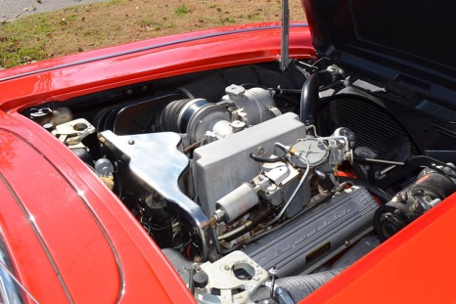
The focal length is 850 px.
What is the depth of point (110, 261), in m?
1.965
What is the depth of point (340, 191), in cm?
258.8
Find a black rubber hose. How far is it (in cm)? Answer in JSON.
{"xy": [300, 286], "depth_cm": 209.6}
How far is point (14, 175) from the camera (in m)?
2.192
